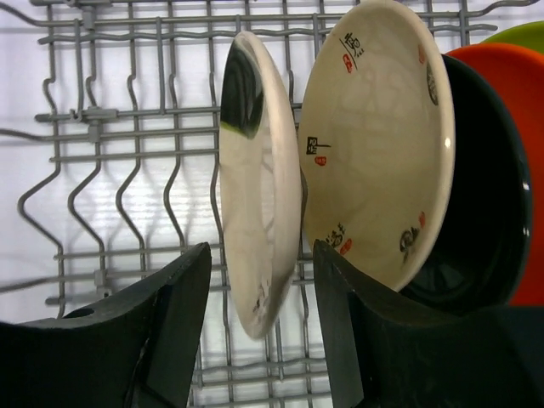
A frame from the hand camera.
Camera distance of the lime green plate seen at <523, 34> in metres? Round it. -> 0.17 m
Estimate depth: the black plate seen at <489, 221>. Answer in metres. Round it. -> 0.13 m
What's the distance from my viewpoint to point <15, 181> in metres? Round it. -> 0.24 m
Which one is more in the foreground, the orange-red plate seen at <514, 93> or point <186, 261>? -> Point <186, 261>
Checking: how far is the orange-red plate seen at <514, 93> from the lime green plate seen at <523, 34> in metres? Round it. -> 0.05 m
